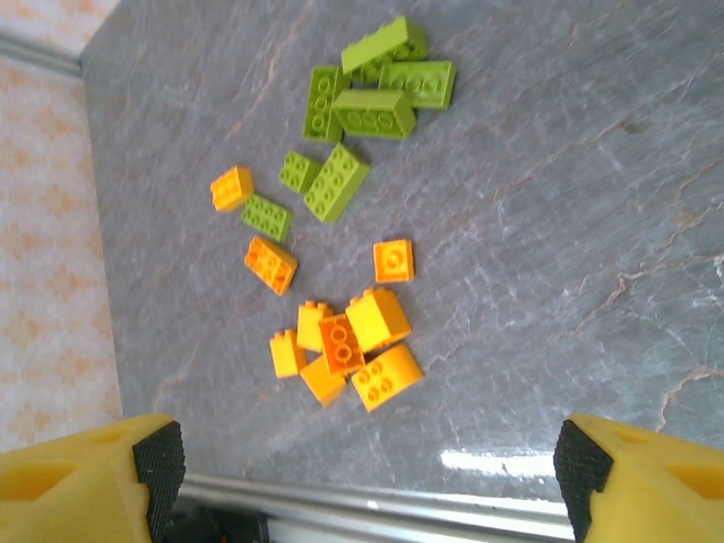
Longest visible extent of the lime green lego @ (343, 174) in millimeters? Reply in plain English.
Maybe 65 mm.
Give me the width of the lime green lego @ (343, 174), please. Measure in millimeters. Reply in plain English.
Probably around 36 mm.
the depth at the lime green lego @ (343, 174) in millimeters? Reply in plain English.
The depth is 382 mm.
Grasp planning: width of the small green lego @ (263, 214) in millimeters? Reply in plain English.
The small green lego @ (263, 214): about 33 mm.
